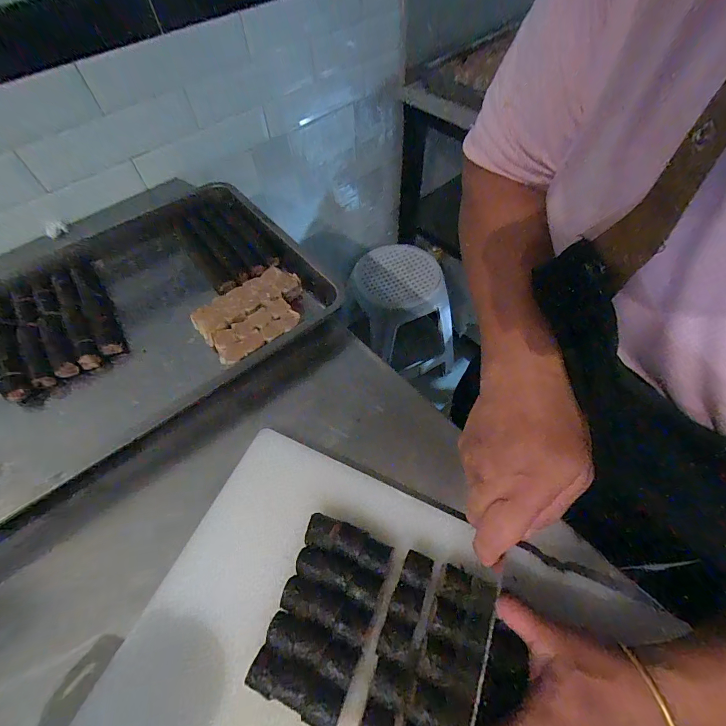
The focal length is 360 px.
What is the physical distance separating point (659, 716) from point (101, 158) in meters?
1.010

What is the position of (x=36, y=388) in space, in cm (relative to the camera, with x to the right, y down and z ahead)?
(-42.6, 3.4, 47.6)

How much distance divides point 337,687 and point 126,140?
856 millimetres

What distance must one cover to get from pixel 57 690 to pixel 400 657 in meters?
0.311

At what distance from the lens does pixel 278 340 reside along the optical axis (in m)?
0.480

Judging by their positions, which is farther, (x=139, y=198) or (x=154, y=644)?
(x=139, y=198)

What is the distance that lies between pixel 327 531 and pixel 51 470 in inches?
13.37

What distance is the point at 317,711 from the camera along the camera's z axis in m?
0.288

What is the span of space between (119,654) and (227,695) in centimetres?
11.0

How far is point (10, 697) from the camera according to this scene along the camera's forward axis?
1.086ft

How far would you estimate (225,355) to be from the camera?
1.551 ft

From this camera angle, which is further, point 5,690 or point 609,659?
point 5,690

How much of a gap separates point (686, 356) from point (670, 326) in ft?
0.069

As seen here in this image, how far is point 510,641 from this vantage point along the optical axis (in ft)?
0.945

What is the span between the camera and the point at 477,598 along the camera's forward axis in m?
0.318

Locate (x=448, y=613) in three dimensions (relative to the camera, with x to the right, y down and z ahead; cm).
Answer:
(7.4, 21.6, 31.5)

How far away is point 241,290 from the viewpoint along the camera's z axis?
0.530m

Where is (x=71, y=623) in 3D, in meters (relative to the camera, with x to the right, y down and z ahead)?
(-0.283, 0.252, 0.354)

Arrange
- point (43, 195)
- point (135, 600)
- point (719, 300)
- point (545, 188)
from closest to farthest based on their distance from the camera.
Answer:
1. point (719, 300)
2. point (545, 188)
3. point (135, 600)
4. point (43, 195)

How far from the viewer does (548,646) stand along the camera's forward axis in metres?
0.279

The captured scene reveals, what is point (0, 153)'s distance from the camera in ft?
1.897

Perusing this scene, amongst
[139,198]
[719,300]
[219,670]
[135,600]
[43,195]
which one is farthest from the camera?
[139,198]

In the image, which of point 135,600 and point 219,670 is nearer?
point 219,670
